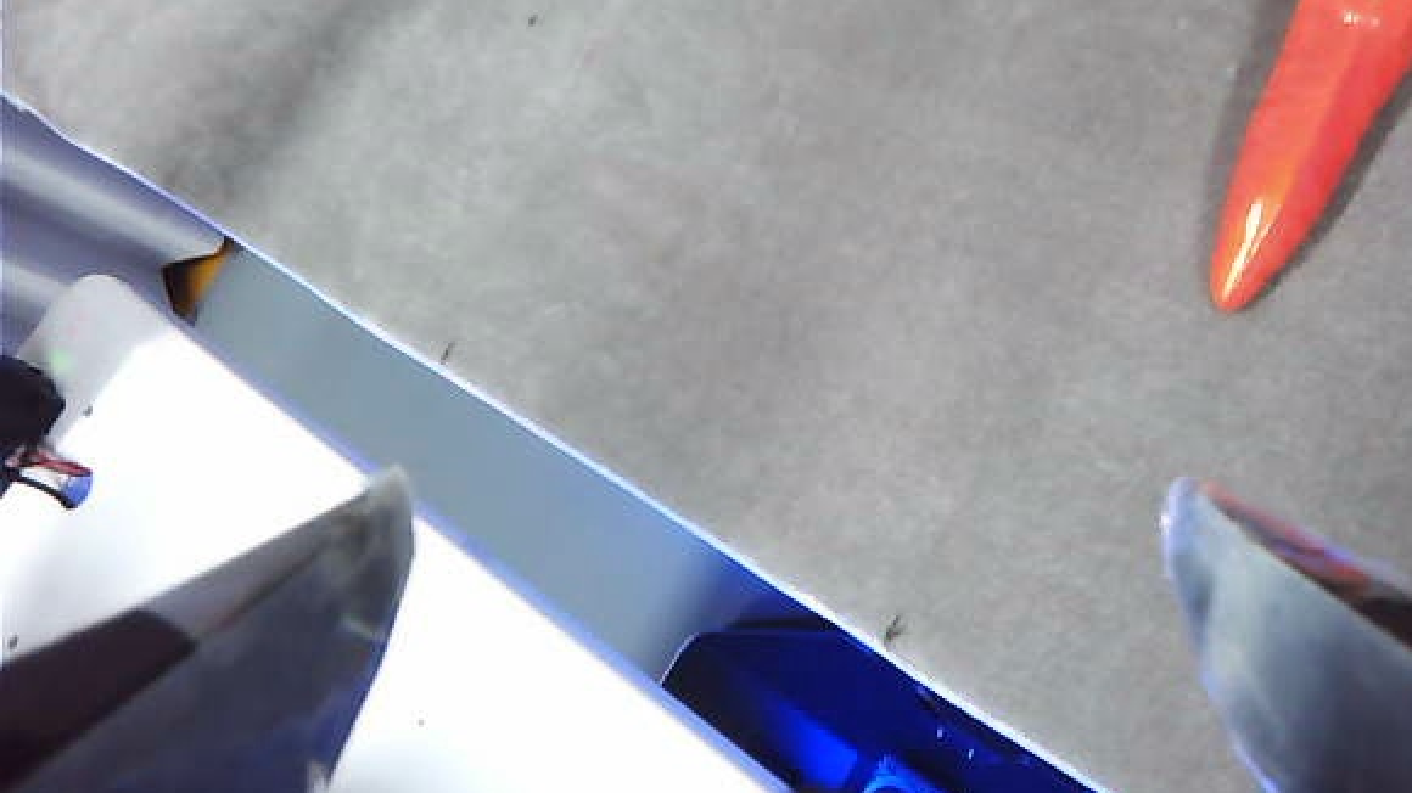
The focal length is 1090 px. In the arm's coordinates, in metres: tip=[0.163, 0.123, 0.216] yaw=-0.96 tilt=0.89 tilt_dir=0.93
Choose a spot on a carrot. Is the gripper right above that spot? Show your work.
Carrot: at (1352, 47)
Spot straight below the gripper: (1050, 703)
Gap right in the image ≈ 0.107 m
Gap up in the image ≈ 0.170 m
Image right, in the arm's axes = (cos(yaw), sin(yaw)) = (cos(-0.96), sin(-0.96)) = (0.574, -0.819)
Image up, in the arm's axes = (-sin(yaw), cos(yaw)) = (0.819, 0.574)
Move = gap right × image right + gap up × image up = 0.107 × (0.574, -0.819) + 0.170 × (0.819, 0.574) = (0.201, 0.010) m
Goal = tip + move = (0.163, 0.123) + (0.201, 0.010) = (0.364, 0.133) m
Length of the move = √(0.201² + 0.010²) = 0.201 m
Lined up (within 0.02 m)? 0.201 ≥ 0.02, so no
